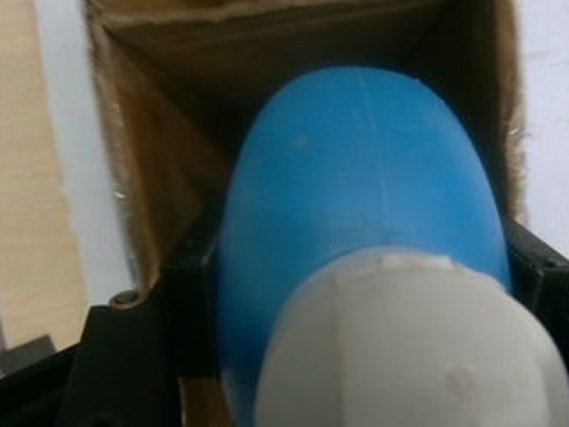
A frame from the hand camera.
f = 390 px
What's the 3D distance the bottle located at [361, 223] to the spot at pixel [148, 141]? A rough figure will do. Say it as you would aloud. Seven centimetres
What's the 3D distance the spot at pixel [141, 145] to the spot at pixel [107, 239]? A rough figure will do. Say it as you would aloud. Twenty centimetres
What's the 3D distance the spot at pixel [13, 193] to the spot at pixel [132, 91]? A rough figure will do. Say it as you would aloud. Twenty-five centimetres
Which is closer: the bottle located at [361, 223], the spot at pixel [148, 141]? The bottle located at [361, 223]
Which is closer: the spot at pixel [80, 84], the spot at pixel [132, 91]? The spot at pixel [132, 91]
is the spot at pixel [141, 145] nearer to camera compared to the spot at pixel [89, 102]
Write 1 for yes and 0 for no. 1
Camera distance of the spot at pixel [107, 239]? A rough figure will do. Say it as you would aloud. Twenty-eight centimetres
